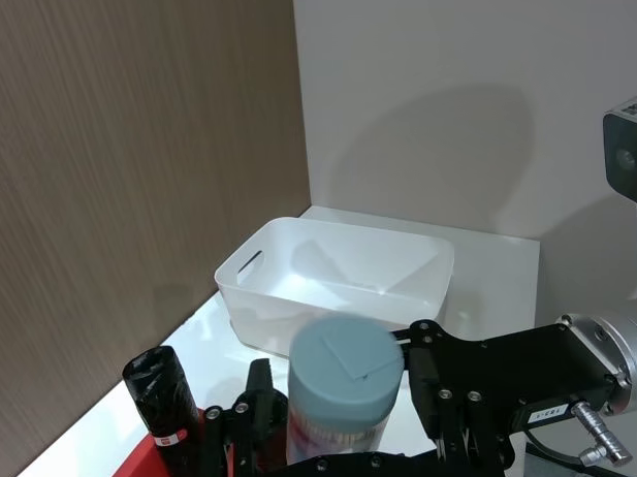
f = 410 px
> How much is the distance from the surface at (521, 121) to the surface at (66, 33)? In inches, please. No need to be exact. Just the number.
26
> depth of the surface at (66, 33)
In inches, please. No need to be exact. Just the number.
16
> Distance from camera: which is greater, the surface at (337, 353) or the surface at (25, 86)?
surface at (25, 86)
